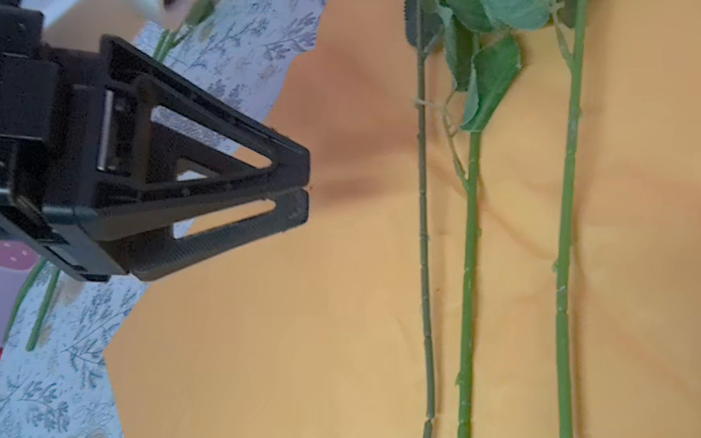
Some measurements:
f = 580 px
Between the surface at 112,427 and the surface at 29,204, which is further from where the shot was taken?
The surface at 112,427
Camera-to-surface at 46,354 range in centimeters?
57.6 cm
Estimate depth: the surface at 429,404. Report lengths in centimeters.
25.9 cm
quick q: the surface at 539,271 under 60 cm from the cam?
Yep
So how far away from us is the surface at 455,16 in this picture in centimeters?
31.5 cm
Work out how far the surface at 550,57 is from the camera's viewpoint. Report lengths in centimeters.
29.7 cm
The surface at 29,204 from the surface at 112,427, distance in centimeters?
28.7 cm
